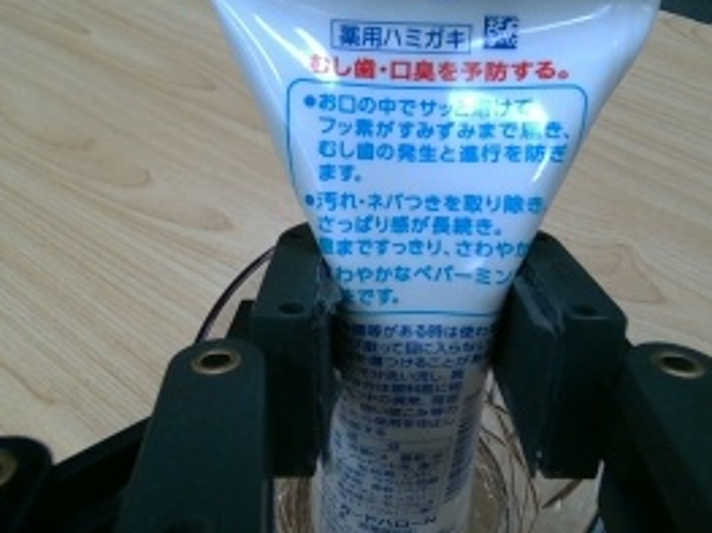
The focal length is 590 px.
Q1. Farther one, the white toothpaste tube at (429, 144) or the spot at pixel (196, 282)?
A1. The spot at pixel (196, 282), by depth.

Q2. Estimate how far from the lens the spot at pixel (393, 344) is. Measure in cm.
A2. It's roughly 8.5 cm from the lens.

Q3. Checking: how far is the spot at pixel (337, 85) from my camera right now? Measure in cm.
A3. About 7.5 cm.

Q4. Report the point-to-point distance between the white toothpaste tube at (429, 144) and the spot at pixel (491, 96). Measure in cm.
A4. 1.0 cm or so.

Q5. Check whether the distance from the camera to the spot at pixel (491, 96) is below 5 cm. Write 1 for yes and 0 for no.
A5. 0

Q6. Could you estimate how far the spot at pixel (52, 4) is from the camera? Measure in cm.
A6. 35.4 cm, roughly.

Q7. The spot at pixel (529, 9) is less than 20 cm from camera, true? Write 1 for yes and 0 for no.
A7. 1

